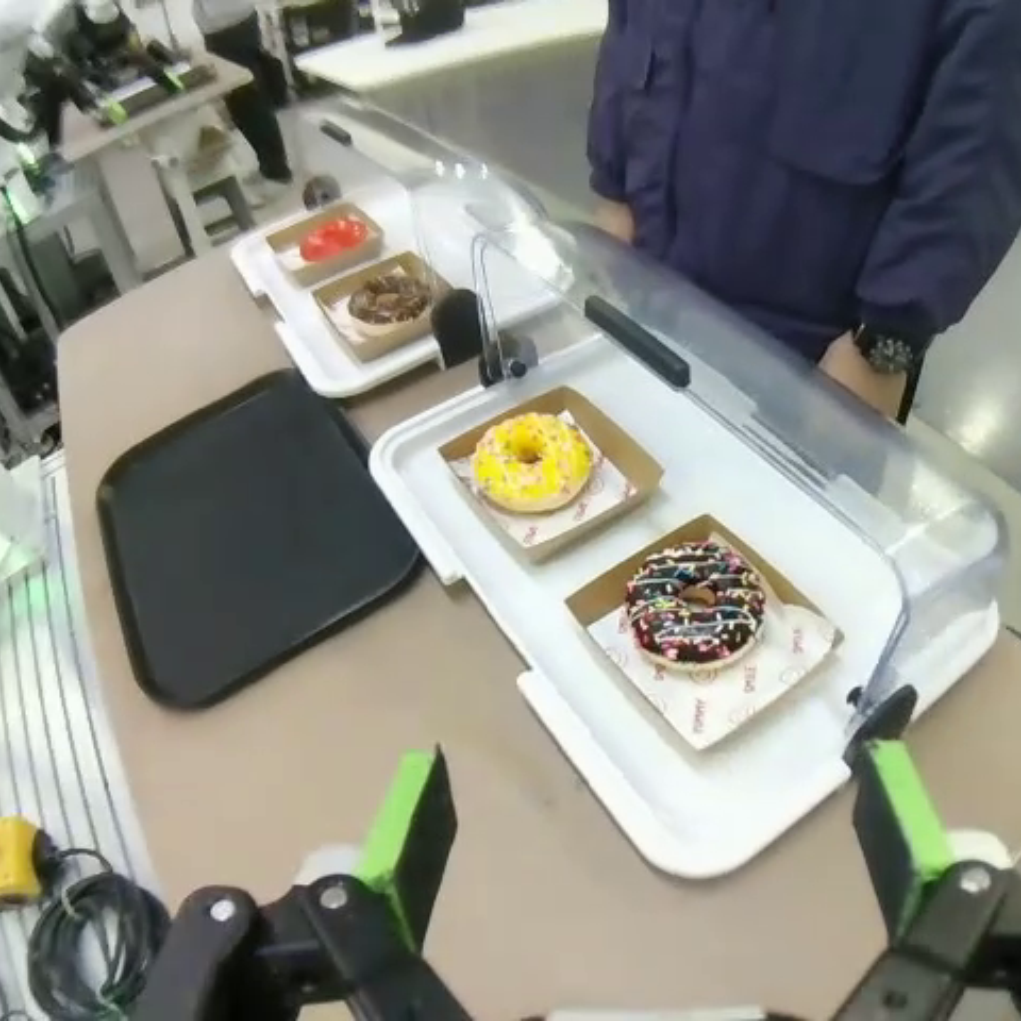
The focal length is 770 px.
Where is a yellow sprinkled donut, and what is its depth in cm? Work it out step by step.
Pixel: (530, 462)
Endpoints: (473, 462), (592, 462)
Span in the image = 592 − 473 = 119 px
Real span ≈ 9.5 cm
Distance = focal length × real span ÷ span in the image = 770 × 9.5 ÷ 119 = 61.5 cm
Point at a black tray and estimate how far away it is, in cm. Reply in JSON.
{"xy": [252, 537], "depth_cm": 60.7}
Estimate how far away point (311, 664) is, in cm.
52.4
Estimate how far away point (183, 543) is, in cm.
60.7
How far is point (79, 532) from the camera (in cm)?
61.6
